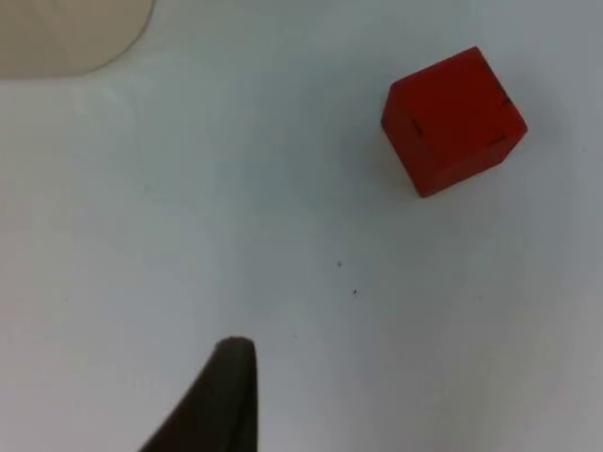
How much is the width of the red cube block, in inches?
roughly 2.6 in
